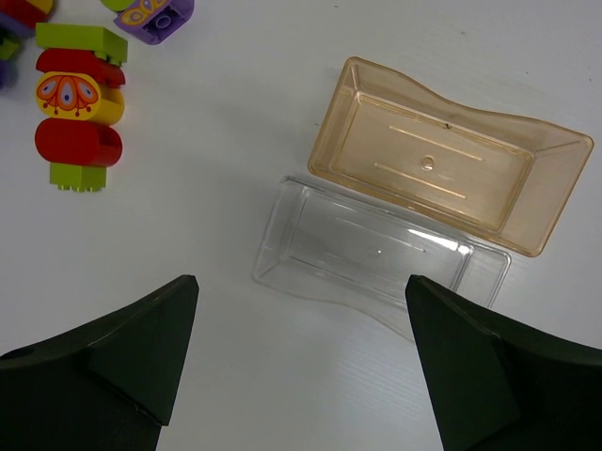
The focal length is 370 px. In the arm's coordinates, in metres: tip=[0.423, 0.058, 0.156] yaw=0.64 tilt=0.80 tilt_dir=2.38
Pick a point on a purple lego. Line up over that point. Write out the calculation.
Purple lego: pixel (151, 19)
Where the gripper would land: (337, 240)
Error right in the image: about -0.145 m
Error up in the image: about 0.179 m
Image right, in the arm's axes = (cos(yaw), sin(yaw)) = (cos(0.64), sin(0.64)) = (0.802, 0.597)
Image up, in the arm's axes = (-sin(yaw), cos(yaw)) = (-0.597, 0.802)
Move = error right * image right + error up * image up = -0.145 * (0.802, 0.597) + 0.179 * (-0.597, 0.802) = (-0.223, 0.057) m
Goal = tip + move = (0.423, 0.058) + (-0.223, 0.057) = (0.200, 0.115) m
Distance to move = sqrt((-0.223)^2 + 0.057^2) = 0.230 m
Lined up already (within 0.02 m)? 0.230 >= 0.02, so no
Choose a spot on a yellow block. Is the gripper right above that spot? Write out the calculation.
Yellow block: pixel (66, 94)
Where the gripper would land: (337, 240)
Error right in the image: about -0.227 m
Error up in the image: about 0.125 m
Image right, in the arm's axes = (cos(yaw), sin(yaw)) = (cos(0.64), sin(0.64)) = (0.802, 0.597)
Image up, in the arm's axes = (-sin(yaw), cos(yaw)) = (-0.597, 0.802)
Move = error right * image right + error up * image up = -0.227 * (0.802, 0.597) + 0.125 * (-0.597, 0.802) = (-0.257, -0.035) m
Goal = tip + move = (0.423, 0.058) + (-0.257, -0.035) = (0.166, 0.023) m
Distance to move = sqrt((-0.257)^2 + (-0.035)^2) = 0.259 m
Lined up (within 0.02 m)? 0.259 >= 0.02, so no
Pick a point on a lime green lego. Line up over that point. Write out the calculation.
Lime green lego: pixel (80, 178)
Where the gripper would land: (337, 240)
Error right in the image: about -0.220 m
Error up in the image: about 0.054 m
Image right, in the arm's axes = (cos(yaw), sin(yaw)) = (cos(0.64), sin(0.64)) = (0.802, 0.597)
Image up, in the arm's axes = (-sin(yaw), cos(yaw)) = (-0.597, 0.802)
Move = error right * image right + error up * image up = -0.220 * (0.802, 0.597) + 0.054 * (-0.597, 0.802) = (-0.209, -0.088) m
Goal = tip + move = (0.423, 0.058) + (-0.209, -0.088) = (0.214, -0.030) m
Distance to move = sqrt((-0.209)^2 + (-0.088)^2) = 0.227 m
Lined up already (within 0.02 m)? 0.227 >= 0.02, so no
